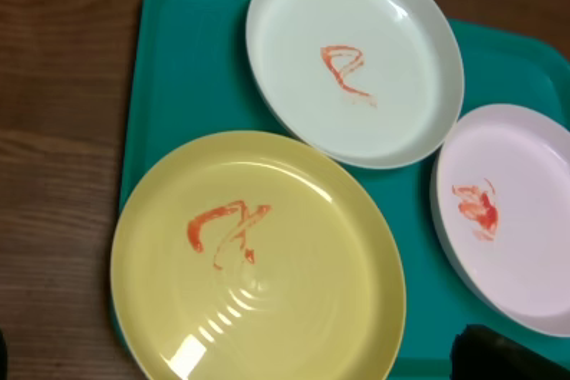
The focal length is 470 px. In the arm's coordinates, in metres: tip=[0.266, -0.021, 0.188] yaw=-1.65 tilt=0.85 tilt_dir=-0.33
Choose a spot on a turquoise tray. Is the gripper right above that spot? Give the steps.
Turquoise tray: pixel (194, 101)
Where the gripper would land: (139, 350)
Gap right in the picture ≈ 0.030 m
Gap up in the picture ≈ 0.169 m
Picture right, in the arm's axes = (cos(yaw), sin(yaw)) = (cos(-1.65), sin(-1.65)) = (-0.079, -0.997)
Picture up, in the arm's axes = (-sin(yaw), cos(yaw)) = (0.997, -0.079)
Move = gap right × picture right + gap up × picture up = 0.030 × (-0.079, -0.997) + 0.169 × (0.997, -0.079) = (0.166, -0.043) m
New position = tip + move = (0.266, -0.021) + (0.166, -0.043) = (0.432, -0.064) m
Length of the move = √(0.166² + (-0.043)²) = 0.171 m
Lined up (within 0.02 m)? 0.171 ≥ 0.02, so no
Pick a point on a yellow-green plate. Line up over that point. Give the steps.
Yellow-green plate: pixel (259, 274)
Where the gripper would land: (139, 350)
Gap right in the picture ≈ 0.073 m
Gap up in the picture ≈ 0.046 m
Picture right, in the arm's axes = (cos(yaw), sin(yaw)) = (cos(-1.65), sin(-1.65)) = (-0.079, -0.997)
Picture up, in the arm's axes = (-sin(yaw), cos(yaw)) = (0.997, -0.079)
Move = gap right × picture right + gap up × picture up = 0.073 × (-0.079, -0.997) + 0.046 × (0.997, -0.079) = (0.040, -0.076) m
New position = tip + move = (0.266, -0.021) + (0.040, -0.076) = (0.306, -0.097) m
Length of the move = √(0.040² + (-0.076)²) = 0.086 m
Lined up before moving (within 0.02 m)? 0.086 ≥ 0.02, so no
